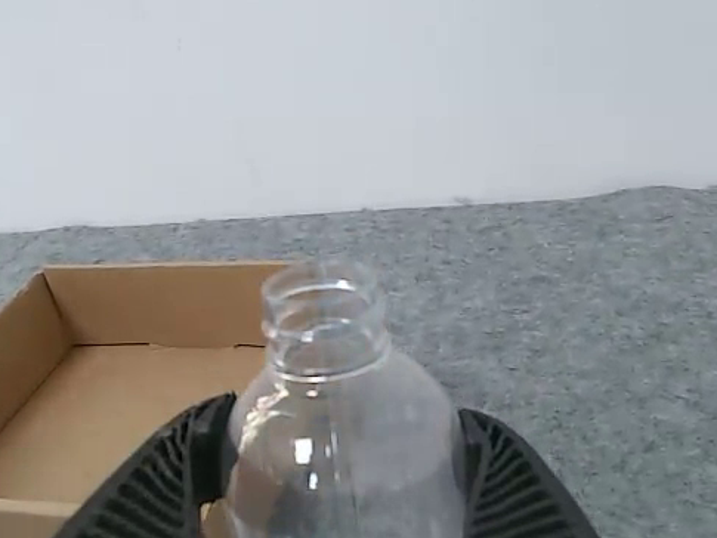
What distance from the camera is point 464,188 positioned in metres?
0.51

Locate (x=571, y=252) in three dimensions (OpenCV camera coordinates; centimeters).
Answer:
(13.9, -1.1, 43.6)

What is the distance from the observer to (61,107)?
51.8cm

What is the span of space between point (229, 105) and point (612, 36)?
27.0 cm

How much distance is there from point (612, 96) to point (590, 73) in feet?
0.08

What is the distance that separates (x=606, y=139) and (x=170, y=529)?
45.7 cm

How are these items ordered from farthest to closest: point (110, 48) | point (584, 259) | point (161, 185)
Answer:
point (161, 185), point (110, 48), point (584, 259)

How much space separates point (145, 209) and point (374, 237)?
0.670 feet

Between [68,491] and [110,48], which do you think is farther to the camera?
[110,48]

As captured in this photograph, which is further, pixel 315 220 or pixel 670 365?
pixel 315 220

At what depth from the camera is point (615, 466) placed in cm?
28.4

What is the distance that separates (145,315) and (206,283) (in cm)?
4.9

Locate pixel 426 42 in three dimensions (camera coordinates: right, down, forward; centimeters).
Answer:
(4.6, -15.4, 45.9)

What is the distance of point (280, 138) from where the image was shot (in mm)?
509

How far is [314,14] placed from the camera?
18.02 inches

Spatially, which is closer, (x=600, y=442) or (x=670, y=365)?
(x=600, y=442)

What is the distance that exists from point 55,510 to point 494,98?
37.8 centimetres

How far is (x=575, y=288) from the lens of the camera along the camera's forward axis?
40.0 cm

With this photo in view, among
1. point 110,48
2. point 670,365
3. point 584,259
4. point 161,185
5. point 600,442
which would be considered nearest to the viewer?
point 600,442

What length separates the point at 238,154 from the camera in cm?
52.0

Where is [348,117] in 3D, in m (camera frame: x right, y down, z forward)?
(-0.008, -0.112, 0.494)

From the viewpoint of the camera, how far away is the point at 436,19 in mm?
451

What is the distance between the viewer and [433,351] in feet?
1.20
